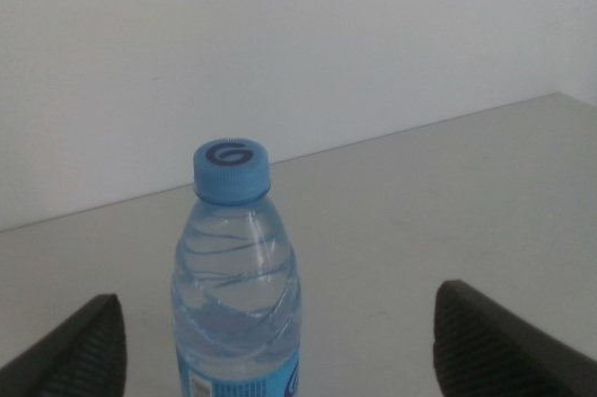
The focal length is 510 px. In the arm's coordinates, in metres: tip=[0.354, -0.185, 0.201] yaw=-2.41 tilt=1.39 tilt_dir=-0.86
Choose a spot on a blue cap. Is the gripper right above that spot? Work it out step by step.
Blue cap: at (233, 183)
Where the gripper would land: below the picture
Offset right in the picture ≈ -0.016 m
Offset up in the picture ≈ 0.098 m
Picture right, in the arm's axes = (cos(yaw), sin(yaw)) = (cos(-2.41), sin(-2.41)) = (-0.744, -0.668)
Picture up, in the arm's axes = (-sin(yaw), cos(yaw)) = (0.668, -0.744)
Move = offset right × picture right + offset up × picture up = -0.016 × (-0.744, -0.668) + 0.098 × (0.668, -0.744) = (0.077, -0.062) m
Goal = tip + move = (0.354, -0.185) + (0.077, -0.062) = (0.431, -0.247) m
Length of the move = √(0.077² + (-0.062)²) = 0.099 m
Lined up (within 0.02 m)? 0.099 ≥ 0.02, so no
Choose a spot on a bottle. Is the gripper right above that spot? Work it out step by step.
Bottle: at (235, 280)
Where the gripper would land: below the picture
Offset right in the picture ≈ -0.013 m
Offset up in the picture ≈ 0.089 m
Picture right, in the arm's axes = (cos(yaw), sin(yaw)) = (cos(-2.41), sin(-2.41)) = (-0.744, -0.668)
Picture up, in the arm's axes = (-sin(yaw), cos(yaw)) = (0.668, -0.744)
Move = offset right × picture right + offset up × picture up = -0.013 × (-0.744, -0.668) + 0.089 × (0.668, -0.744) = (0.069, -0.058) m
Goal = tip + move = (0.354, -0.185) + (0.069, -0.058) = (0.423, -0.243) m
Length of the move = √(0.069² + (-0.058)²) = 0.090 m
Lined up (within 0.02 m)? 0.090 ≥ 0.02, so no
